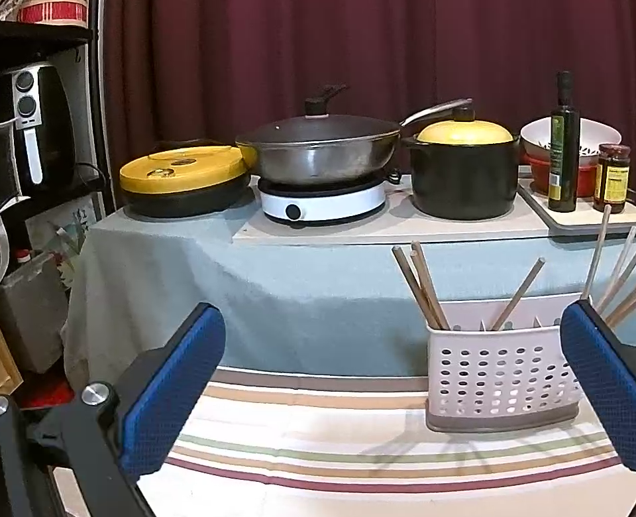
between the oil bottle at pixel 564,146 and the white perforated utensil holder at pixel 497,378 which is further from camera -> Farther: the oil bottle
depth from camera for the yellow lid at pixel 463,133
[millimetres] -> I'd say 670 millimetres.
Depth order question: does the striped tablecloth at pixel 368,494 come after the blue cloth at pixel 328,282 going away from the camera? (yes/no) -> no
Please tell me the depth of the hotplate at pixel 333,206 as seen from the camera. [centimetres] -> Its depth is about 72.1 centimetres.
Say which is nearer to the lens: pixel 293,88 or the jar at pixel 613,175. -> It looks like the jar at pixel 613,175 is nearer.
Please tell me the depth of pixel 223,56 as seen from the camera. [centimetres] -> That's 103.6 centimetres.
